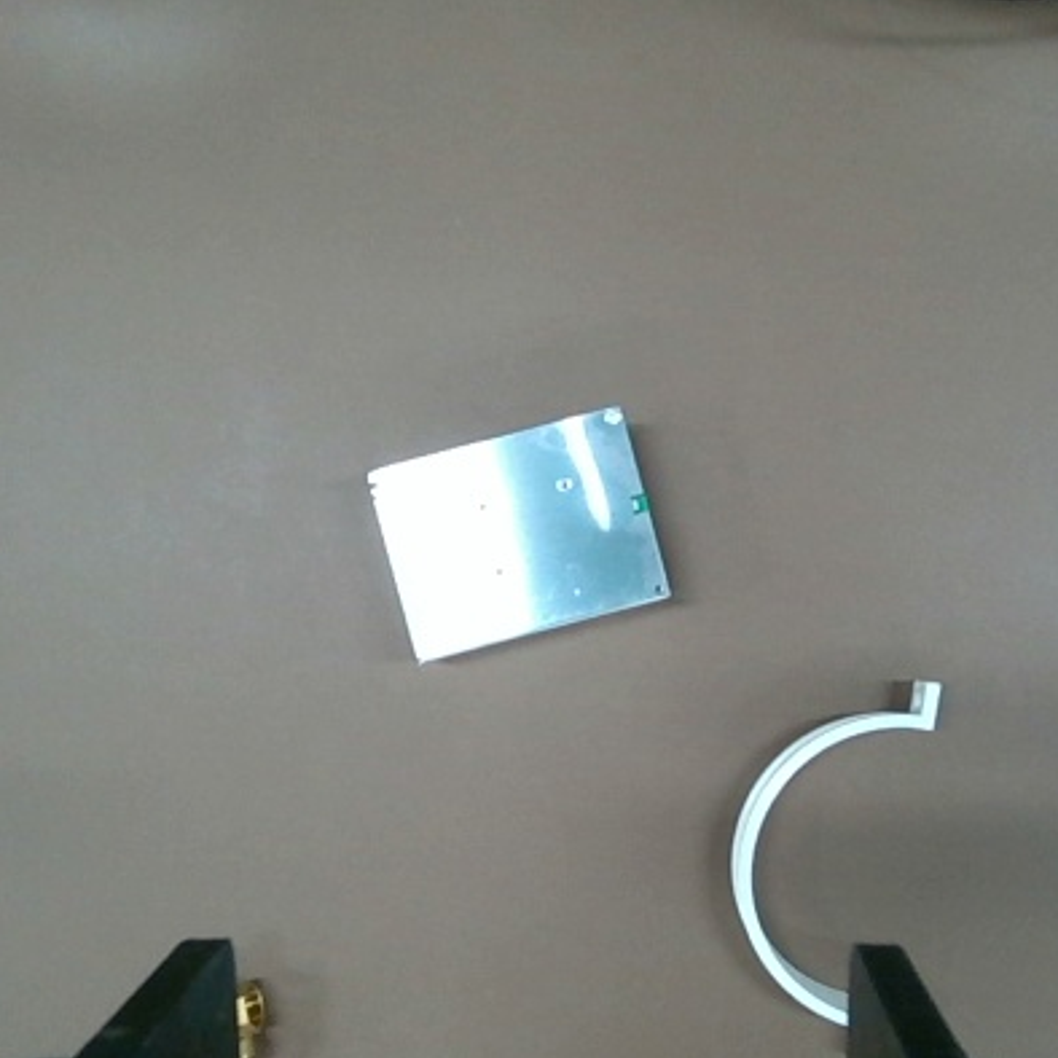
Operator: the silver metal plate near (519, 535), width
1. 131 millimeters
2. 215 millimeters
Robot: 1
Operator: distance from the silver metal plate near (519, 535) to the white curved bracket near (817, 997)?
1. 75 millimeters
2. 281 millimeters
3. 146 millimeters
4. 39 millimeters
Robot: 2
